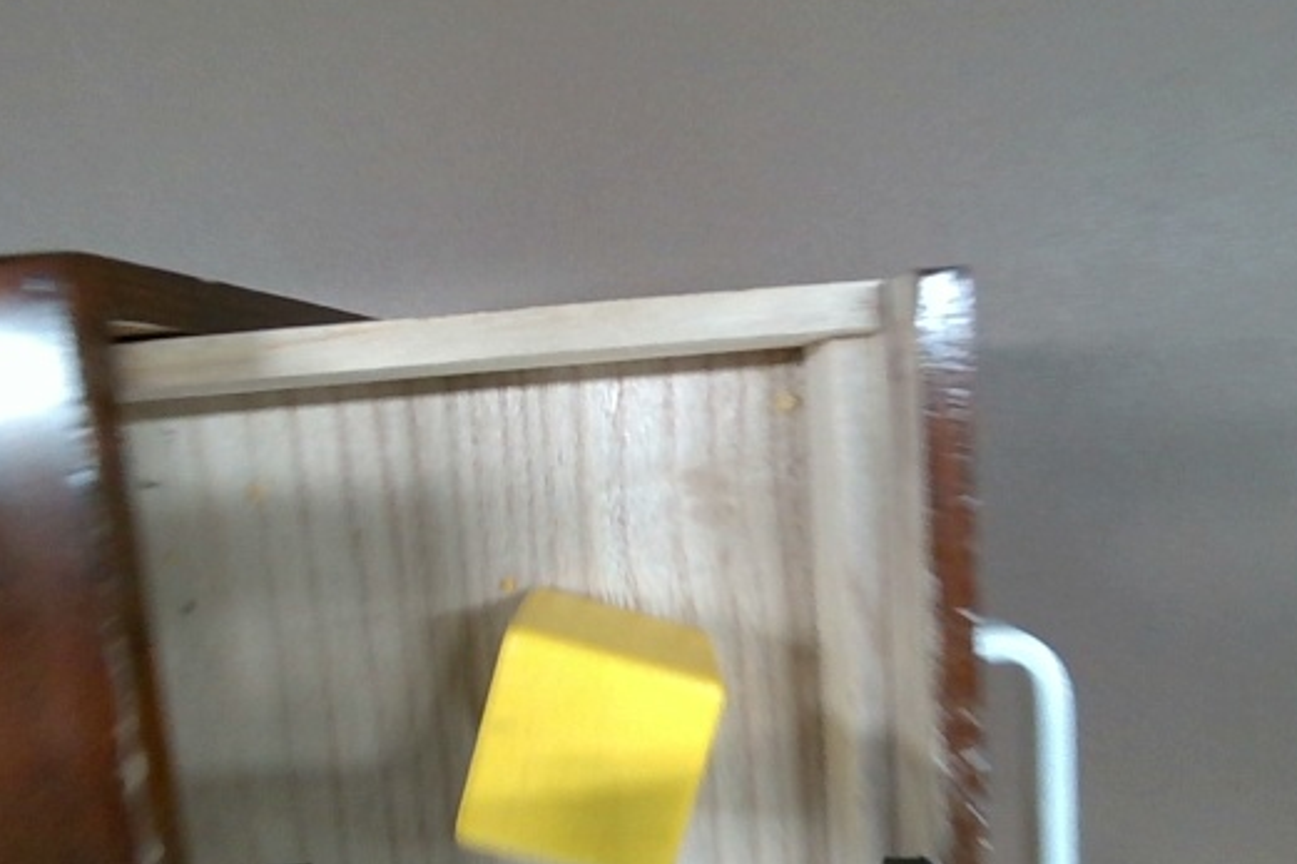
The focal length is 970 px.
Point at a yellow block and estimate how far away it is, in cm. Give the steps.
Pixel: (603, 705)
Edge pixels: (486, 711), (702, 770)
Size in the image = √((702 − 486)² + (770 − 711)²) = 224 px
Real size ≈ 4.9 cm
Distance from the camera = focal length × real size / size in the image = 970 × 4.9 / 224 = 21.2 cm
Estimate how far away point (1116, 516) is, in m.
0.35
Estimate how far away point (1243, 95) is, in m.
0.33
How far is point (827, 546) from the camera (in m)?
0.23
